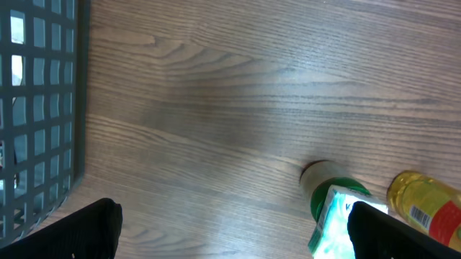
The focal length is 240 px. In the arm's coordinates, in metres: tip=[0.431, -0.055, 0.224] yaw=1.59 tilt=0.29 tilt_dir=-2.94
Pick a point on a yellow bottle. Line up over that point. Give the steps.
Yellow bottle: at (425, 201)
Where the gripper would land: (239, 125)
Offset right in the picture ≈ 0.215 m
Offset up in the picture ≈ -0.073 m
Picture right, in the arm's axes = (cos(yaw), sin(yaw)) = (cos(1.59), sin(1.59)) = (-0.019, 1.000)
Picture up, in the arm's axes = (-sin(yaw), cos(yaw)) = (-1.000, -0.019)
Move = offset right × picture right + offset up × picture up = 0.215 × (-0.019, 1.000) + (-0.073) × (-1.000, -0.019) = (0.069, 0.216) m
Target = tip + move = (0.431, -0.055) + (0.069, 0.216) = (0.500, 0.161) m
Distance to move = √(0.069² + 0.216²) = 0.227 m
Lined up before the move (within 0.02 m)? 0.227 ≥ 0.02, so no
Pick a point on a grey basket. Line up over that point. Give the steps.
Grey basket: at (44, 24)
Where the gripper would land: (239, 125)
Offset right in the picture ≈ -0.190 m
Offset up in the picture ≈ 0.111 m
Picture right, in the arm's axes = (cos(yaw), sin(yaw)) = (cos(1.59), sin(1.59)) = (-0.019, 1.000)
Picture up, in the arm's axes = (-sin(yaw), cos(yaw)) = (-1.000, -0.019)
Move = offset right × picture right + offset up × picture up = -0.190 × (-0.019, 1.000) + 0.111 × (-1.000, -0.019) = (-0.107, -0.192) m
Target = tip + move = (0.431, -0.055) + (-0.107, -0.192) = (0.324, -0.247) m
Distance to move = √((-0.107)² + (-0.192)²) = 0.220 m
Lined up before the move (within 0.02 m)? 0.220 ≥ 0.02, so no
